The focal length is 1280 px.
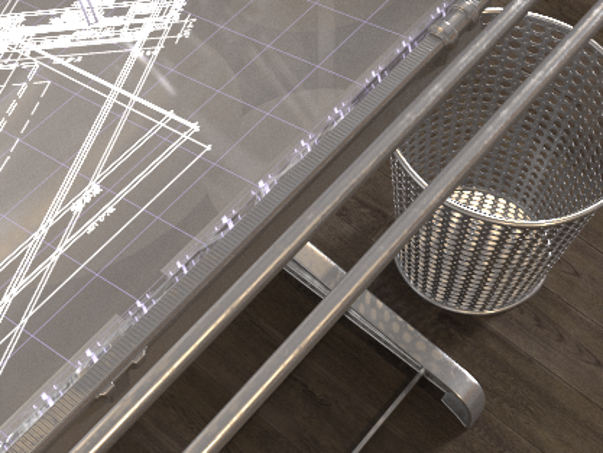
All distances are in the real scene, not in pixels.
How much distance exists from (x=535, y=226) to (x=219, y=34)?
63 centimetres

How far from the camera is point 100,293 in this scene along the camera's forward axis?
0.94 meters

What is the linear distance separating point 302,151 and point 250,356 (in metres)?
0.94

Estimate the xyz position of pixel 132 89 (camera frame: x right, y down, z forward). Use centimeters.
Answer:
(-14, -12, 109)

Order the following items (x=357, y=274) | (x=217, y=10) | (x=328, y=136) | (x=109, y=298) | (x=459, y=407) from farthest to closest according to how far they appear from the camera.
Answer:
(x=459, y=407)
(x=217, y=10)
(x=328, y=136)
(x=109, y=298)
(x=357, y=274)

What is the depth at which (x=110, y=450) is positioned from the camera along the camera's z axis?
5.98 ft

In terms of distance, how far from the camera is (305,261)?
1.87 metres

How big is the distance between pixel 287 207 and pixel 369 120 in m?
0.10

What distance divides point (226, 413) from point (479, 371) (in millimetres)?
1175

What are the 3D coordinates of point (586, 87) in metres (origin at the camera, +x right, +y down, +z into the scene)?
(0.49, -0.24, 2.17)

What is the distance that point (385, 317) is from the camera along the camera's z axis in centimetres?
184

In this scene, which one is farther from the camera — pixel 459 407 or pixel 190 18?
pixel 459 407

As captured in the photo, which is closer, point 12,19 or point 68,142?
point 68,142

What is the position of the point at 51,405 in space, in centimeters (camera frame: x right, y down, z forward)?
(-17, 12, 89)

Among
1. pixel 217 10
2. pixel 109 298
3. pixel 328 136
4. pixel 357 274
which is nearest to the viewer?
pixel 357 274

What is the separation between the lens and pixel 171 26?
1134 mm

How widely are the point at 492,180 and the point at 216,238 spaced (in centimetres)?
118

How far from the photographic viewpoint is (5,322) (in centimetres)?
94

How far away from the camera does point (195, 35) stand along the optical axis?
1.12 metres

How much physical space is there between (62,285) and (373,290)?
1.05m

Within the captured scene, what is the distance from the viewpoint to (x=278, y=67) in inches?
42.0

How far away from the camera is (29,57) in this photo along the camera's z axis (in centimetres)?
115
